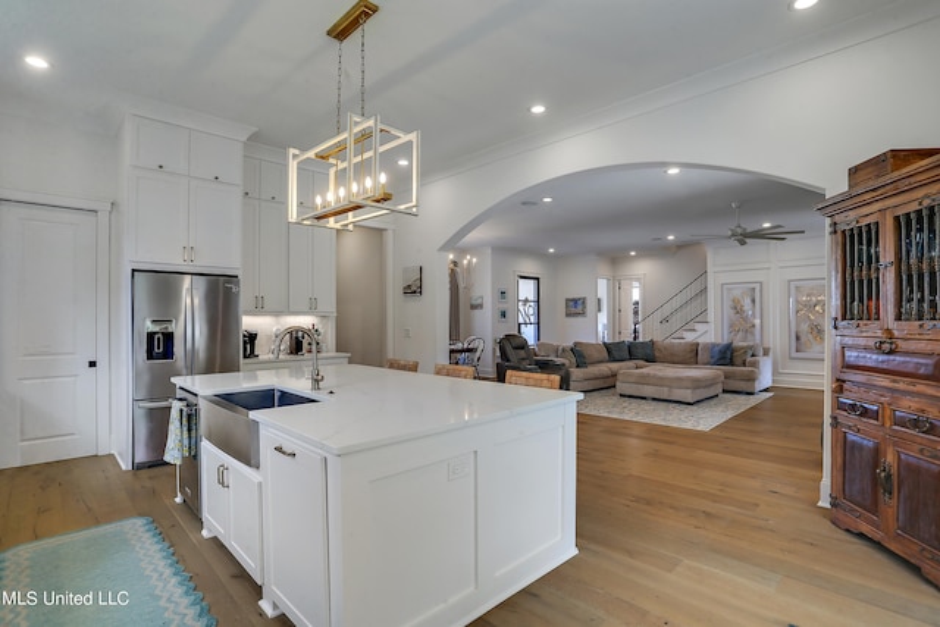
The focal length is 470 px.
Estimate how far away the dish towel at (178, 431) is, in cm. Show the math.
Opposite edges: (185, 399), (175, 465)
Real size ≈ 40.4 cm
Apparent size = √((185 - 175)² + (465 - 399)²) = 67 px
Distance = focal length · real size / apparent size = 470 · 40.4 / 67 = 283.4 cm
